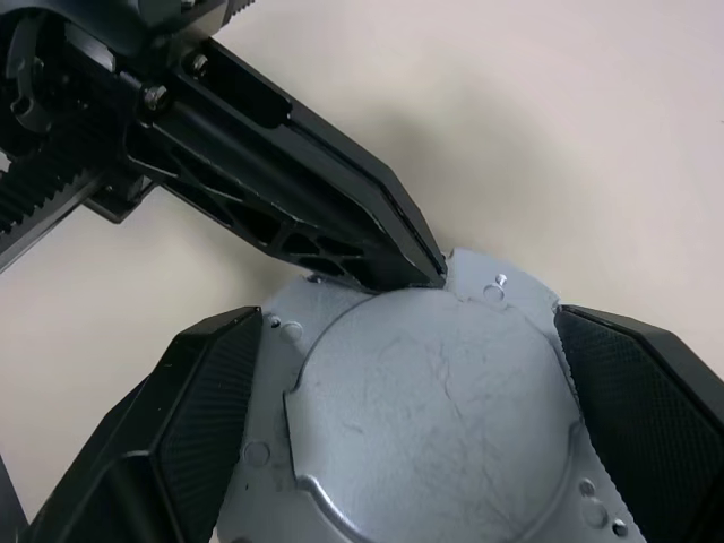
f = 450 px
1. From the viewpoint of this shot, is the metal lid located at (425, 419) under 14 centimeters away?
yes
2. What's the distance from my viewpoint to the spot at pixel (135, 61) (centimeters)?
7.6 centimeters
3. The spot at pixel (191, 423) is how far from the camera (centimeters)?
6.3 centimeters
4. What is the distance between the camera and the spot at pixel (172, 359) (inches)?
2.7 inches
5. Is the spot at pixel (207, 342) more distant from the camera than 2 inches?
yes
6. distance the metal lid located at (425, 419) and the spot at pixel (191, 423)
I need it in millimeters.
43 millimeters
